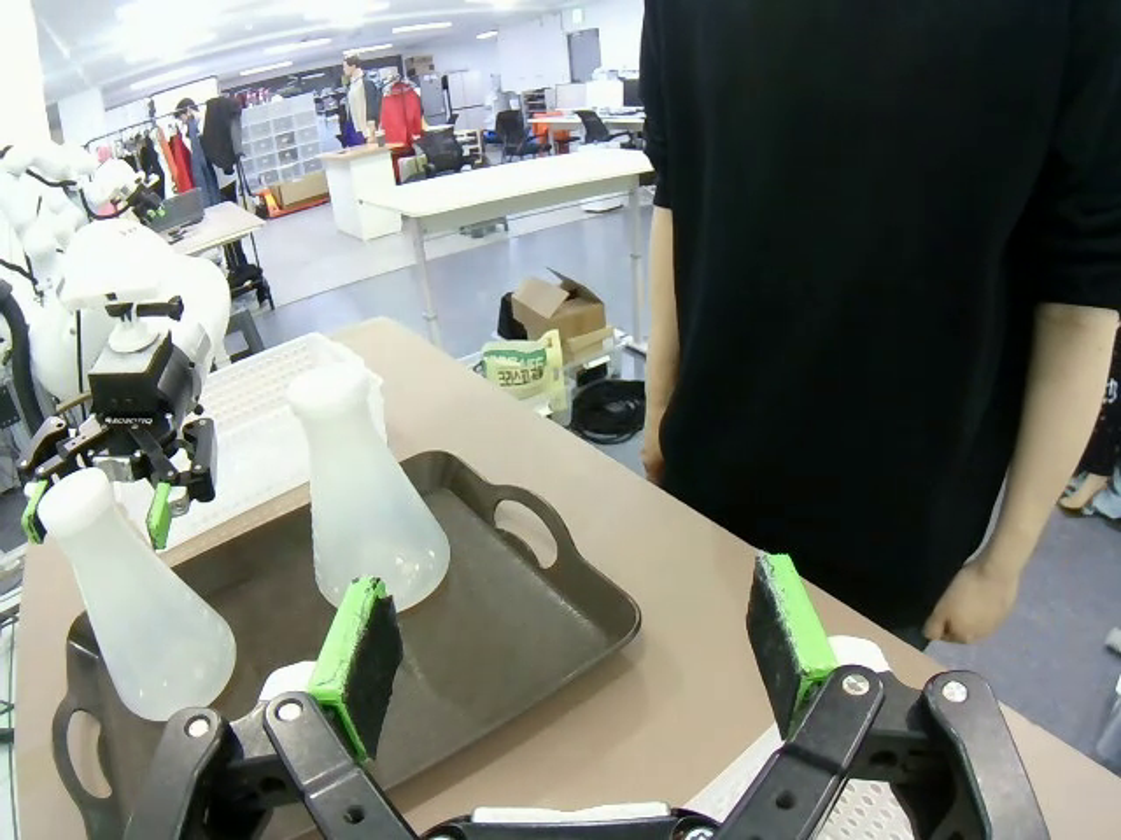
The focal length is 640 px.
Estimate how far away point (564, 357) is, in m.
2.268
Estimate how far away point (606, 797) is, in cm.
31.0
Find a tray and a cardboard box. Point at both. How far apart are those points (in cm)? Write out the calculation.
Tray: pixel (512, 629), depth ≈ 41.8 cm
Cardboard box: pixel (566, 307), depth ≈ 226.8 cm
Offset in the image plane ≈ 59.9 cm
Depth offset = 226.8 − 41.8 = 185.0 cm
Distance = √(offset in the image plane² + depth offset²) = √(59.9² + 185.0²) = 194.5 cm
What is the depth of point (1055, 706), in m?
1.054
